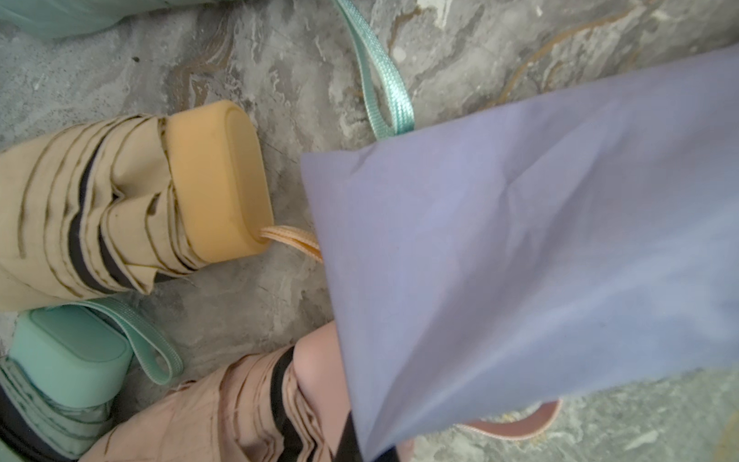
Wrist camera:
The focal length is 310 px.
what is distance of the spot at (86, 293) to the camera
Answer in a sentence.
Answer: The camera is 11.8 cm from the spot at (86, 293).
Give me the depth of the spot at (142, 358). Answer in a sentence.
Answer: I'd say 14.2 cm.
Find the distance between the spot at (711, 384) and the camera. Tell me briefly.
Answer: Roughly 10.1 cm from the viewpoint.
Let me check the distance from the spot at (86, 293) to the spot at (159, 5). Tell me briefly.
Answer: Roughly 10.8 cm.
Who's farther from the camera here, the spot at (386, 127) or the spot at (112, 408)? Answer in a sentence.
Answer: My answer is the spot at (112, 408).
